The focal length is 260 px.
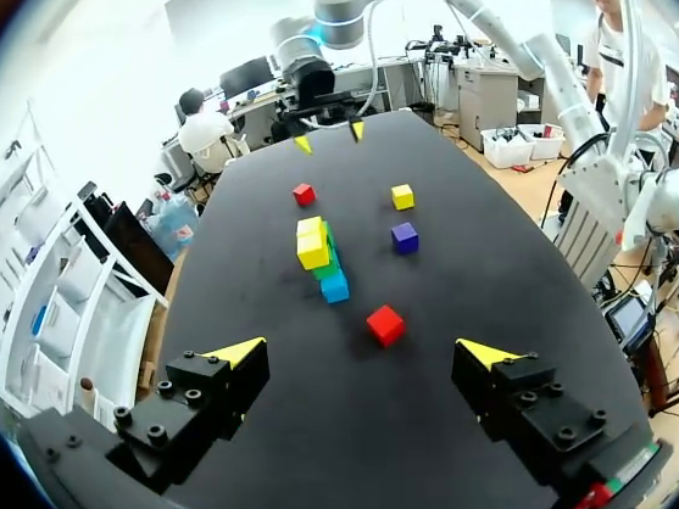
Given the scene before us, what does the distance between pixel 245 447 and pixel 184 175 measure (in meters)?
2.661

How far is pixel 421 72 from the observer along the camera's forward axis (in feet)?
7.031

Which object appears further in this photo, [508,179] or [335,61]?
[335,61]

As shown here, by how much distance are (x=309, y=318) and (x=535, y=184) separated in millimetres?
1944

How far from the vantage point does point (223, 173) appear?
79.1 centimetres

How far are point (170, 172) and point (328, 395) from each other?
3.169m

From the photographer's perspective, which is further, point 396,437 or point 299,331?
point 299,331

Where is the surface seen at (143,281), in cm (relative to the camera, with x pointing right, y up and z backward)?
(-134.2, -19.1, -136.6)

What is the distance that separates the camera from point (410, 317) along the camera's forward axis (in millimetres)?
300

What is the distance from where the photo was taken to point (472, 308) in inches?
11.11

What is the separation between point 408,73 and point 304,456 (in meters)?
3.262

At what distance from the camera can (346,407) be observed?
0.804 feet

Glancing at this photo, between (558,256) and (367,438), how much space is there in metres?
0.363

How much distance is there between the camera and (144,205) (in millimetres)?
1898

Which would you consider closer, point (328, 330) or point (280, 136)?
point (328, 330)

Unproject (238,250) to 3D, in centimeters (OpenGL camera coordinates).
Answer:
(-19.9, 0.8, -47.7)

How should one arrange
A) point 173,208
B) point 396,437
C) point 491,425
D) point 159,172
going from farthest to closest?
point 159,172 > point 173,208 > point 396,437 > point 491,425

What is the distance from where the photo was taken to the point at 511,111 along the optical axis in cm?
152.8

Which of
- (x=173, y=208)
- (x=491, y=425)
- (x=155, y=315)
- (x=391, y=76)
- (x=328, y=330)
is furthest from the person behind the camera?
(x=391, y=76)

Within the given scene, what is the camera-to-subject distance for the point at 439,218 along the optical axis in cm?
39.9

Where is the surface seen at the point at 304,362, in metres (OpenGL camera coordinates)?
(-0.045, -0.132, -0.295)

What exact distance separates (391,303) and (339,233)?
0.542 ft

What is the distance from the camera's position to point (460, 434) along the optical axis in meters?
0.191
